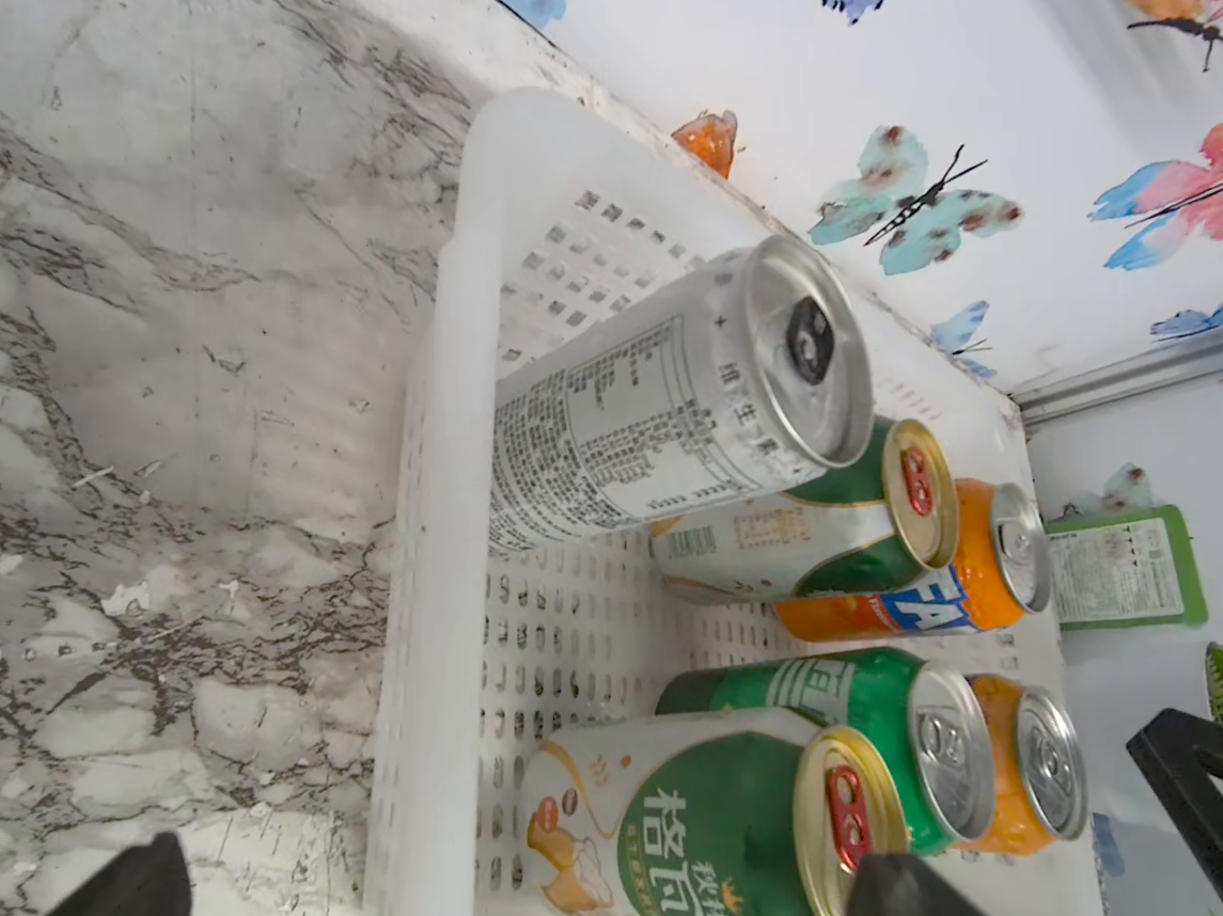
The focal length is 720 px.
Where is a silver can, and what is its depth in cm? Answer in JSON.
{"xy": [709, 399], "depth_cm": 16.1}
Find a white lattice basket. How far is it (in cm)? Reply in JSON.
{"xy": [531, 644], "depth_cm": 28.4}
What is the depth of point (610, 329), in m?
0.190
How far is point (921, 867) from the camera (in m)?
0.086
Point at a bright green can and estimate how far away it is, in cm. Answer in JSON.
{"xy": [887, 693], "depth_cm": 23.4}
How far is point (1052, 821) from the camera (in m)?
0.266
